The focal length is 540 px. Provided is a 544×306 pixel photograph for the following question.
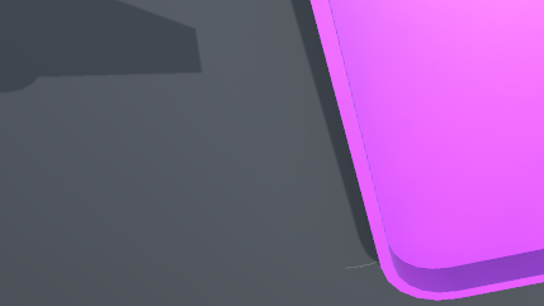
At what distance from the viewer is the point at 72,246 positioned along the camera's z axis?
0.265 meters

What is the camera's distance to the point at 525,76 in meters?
0.204

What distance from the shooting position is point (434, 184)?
234 mm

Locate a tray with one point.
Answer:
(511, 113)

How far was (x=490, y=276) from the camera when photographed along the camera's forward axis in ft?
0.829

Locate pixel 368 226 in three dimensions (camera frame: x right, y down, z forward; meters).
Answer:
(0.046, 0.035, 0.255)

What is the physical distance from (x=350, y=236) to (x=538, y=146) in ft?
0.303

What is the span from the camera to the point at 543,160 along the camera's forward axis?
22.6 cm

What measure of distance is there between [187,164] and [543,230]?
0.550 ft

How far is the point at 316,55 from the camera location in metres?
0.205

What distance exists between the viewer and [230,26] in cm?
19.9

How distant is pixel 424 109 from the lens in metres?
0.213

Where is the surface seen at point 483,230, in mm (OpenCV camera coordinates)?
(100, 36, 249)
